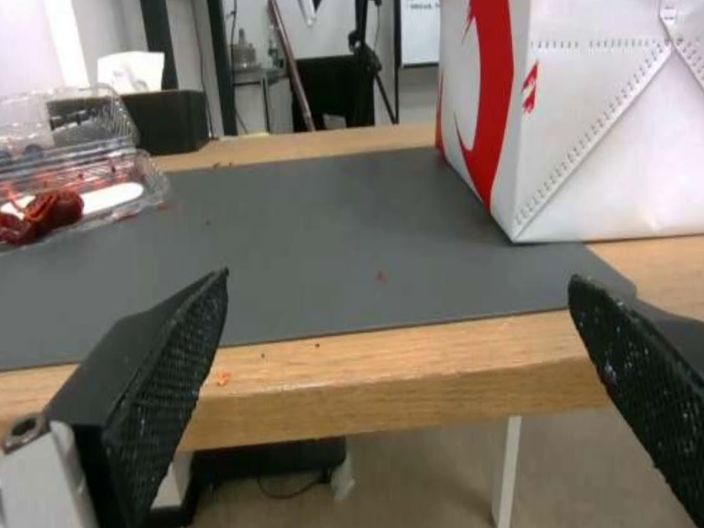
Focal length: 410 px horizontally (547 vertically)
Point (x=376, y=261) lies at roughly 27.6cm from the camera.
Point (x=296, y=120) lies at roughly 276.6cm from the camera.
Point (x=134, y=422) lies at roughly 7.7cm from the camera.
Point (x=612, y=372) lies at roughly 9.9cm from the camera.
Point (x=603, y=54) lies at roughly 24.0cm from the camera.
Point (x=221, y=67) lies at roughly 135.0cm from the camera.
